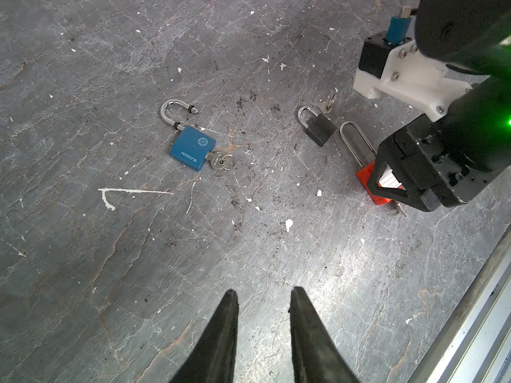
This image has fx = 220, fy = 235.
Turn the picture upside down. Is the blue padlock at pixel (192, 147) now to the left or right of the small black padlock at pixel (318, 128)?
Right.

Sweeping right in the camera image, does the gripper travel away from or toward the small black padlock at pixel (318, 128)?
Toward.

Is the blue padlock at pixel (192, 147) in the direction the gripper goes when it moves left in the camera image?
Yes.

